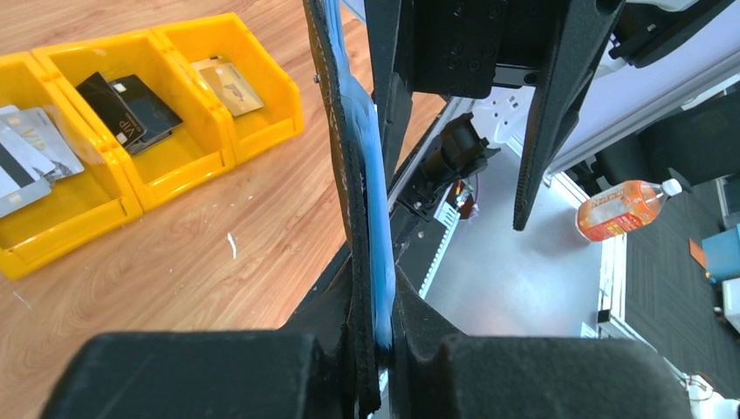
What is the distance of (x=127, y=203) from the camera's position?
0.383 metres

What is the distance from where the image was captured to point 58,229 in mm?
343

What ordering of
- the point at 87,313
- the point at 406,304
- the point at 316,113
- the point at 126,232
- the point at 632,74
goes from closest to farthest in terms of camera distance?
the point at 406,304, the point at 87,313, the point at 126,232, the point at 316,113, the point at 632,74

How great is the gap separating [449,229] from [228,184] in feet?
1.216

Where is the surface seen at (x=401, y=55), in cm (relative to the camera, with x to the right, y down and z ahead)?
(1.0, -6.3, 14.9)

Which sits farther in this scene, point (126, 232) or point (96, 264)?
point (126, 232)

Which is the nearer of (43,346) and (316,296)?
(43,346)

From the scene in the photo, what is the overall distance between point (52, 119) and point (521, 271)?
0.724 meters

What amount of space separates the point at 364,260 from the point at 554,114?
0.287ft

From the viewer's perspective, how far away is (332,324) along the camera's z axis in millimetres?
80

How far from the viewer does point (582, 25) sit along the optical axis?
0.125 metres

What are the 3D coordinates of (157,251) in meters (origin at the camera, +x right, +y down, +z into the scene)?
(-0.245, 0.043, 0.417)

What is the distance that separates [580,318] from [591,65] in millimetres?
749

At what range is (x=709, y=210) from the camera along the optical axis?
385.4cm

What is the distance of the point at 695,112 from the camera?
7.385 ft

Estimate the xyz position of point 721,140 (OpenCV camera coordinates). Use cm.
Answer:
(190.1, -40.4, 205.3)

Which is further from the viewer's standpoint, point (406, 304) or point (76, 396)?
point (406, 304)

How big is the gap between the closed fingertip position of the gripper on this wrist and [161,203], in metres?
0.356

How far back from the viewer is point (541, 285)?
0.727 meters

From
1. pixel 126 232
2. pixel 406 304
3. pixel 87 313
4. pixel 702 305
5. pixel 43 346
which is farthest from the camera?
pixel 702 305

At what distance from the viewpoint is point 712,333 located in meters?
2.802

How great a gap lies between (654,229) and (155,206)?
3647mm

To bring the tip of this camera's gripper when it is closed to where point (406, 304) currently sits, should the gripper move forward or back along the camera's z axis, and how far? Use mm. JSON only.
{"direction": "back", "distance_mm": 55}

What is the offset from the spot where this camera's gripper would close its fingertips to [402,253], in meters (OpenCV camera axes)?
(0.041, 0.044, 0.438)

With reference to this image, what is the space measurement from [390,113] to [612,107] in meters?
0.794

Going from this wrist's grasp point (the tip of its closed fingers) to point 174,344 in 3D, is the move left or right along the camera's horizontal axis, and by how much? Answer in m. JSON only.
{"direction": "left", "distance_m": 0.018}

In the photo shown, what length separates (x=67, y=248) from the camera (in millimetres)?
353
